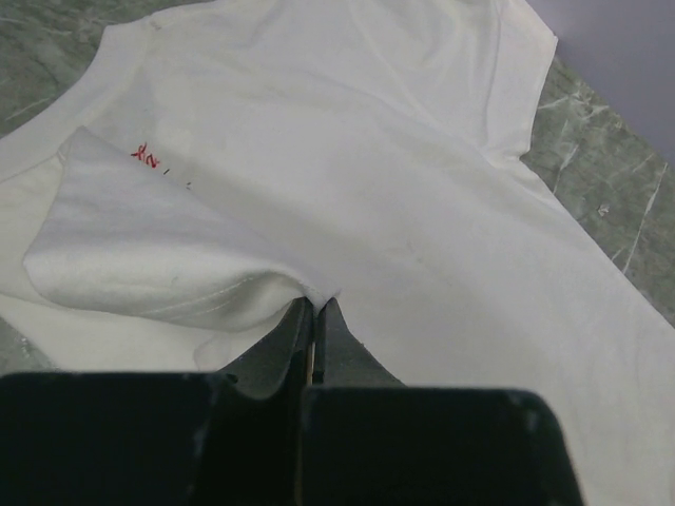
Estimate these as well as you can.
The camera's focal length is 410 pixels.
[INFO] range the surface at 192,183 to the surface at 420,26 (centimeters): 23.6
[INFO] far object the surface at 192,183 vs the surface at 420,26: surface at 420,26
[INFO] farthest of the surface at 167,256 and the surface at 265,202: surface at 265,202
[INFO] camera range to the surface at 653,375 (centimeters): 37.9
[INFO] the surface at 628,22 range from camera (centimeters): 33.2
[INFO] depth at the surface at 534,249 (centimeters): 36.1
